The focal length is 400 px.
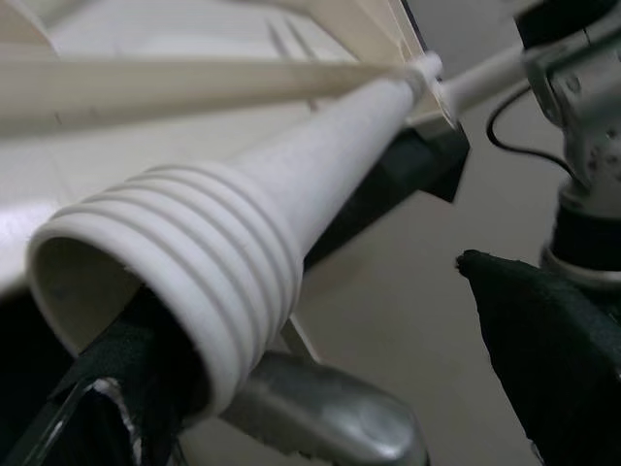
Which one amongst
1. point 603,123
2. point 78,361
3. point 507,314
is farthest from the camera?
point 603,123

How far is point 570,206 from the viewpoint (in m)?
0.263

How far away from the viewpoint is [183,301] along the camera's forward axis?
61mm

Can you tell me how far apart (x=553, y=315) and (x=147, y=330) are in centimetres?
7.1

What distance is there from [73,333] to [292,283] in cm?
4.5

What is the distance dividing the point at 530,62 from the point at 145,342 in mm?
251

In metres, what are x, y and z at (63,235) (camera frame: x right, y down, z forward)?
(-0.041, 0.000, 0.063)

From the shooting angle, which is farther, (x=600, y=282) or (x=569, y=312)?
(x=600, y=282)

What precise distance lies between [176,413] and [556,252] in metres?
0.302

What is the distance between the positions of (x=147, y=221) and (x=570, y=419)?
3.02 inches

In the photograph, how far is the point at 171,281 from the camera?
2.39 inches

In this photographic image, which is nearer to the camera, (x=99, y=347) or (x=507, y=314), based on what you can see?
(x=99, y=347)

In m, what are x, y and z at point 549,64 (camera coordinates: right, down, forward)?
(0.131, -0.094, 0.218)

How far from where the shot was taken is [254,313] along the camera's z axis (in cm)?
6.9

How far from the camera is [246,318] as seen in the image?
0.221 feet

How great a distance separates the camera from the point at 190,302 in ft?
0.201

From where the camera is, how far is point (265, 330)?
71 mm

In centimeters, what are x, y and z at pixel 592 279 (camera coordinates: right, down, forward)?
(19.2, 3.2, 27.0)

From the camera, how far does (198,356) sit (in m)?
0.068

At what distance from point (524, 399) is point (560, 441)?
0.034 ft

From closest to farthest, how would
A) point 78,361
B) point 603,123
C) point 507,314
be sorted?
1. point 78,361
2. point 507,314
3. point 603,123

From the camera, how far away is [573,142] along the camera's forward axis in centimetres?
22.9

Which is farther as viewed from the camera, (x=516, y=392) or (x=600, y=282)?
(x=600, y=282)
